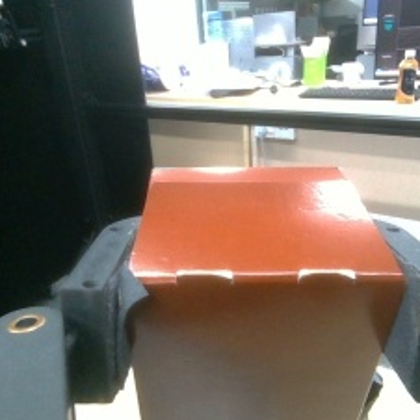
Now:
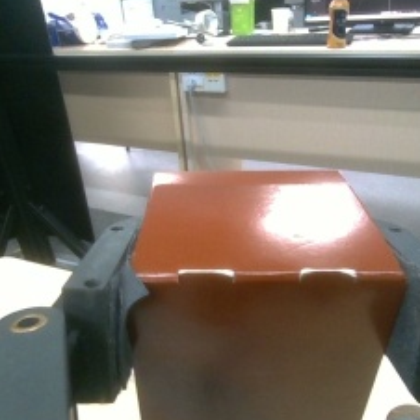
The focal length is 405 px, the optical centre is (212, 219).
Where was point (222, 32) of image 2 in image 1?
[294, 83]
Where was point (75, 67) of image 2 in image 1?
[163, 116]
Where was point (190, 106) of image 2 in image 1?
[260, 150]
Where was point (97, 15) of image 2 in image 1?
[181, 66]
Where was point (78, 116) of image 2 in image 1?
[161, 157]
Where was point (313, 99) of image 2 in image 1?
[379, 150]
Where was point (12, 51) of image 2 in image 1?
[111, 100]
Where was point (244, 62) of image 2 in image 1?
[314, 119]
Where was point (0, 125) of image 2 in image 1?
[94, 161]
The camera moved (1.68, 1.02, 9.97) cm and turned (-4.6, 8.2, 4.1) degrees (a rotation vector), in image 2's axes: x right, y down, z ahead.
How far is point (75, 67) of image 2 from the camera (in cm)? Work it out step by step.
Match in image 1: (163, 116)
Lens distortion: small
Without the rotation = (163, 116) rotated by (4.6, -8.2, -4.1) degrees = (92, 83)
Parallax in x = 92 - 75 = 17 px
Pixels from centre = 92 - 212 = -120 px
Depth = (focal length * move right - pixels from centre * move ahead) / parallax = (405 * 1.68 - (-120) * 9.97) / 17 = (680.4 - (-1196.4)) / 17 = 1876.8 / 17 = 110.4 cm
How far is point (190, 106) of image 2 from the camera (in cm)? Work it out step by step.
Match in image 1: (260, 150)
Lens distortion: small
Without the rotation = (260, 150) rotated by (4.6, -8.2, -4.1) degrees = (196, 115)
Parallax in y = 115 - 106 = 9 px, too small to triangulate
Depth ~ 155.7 cm
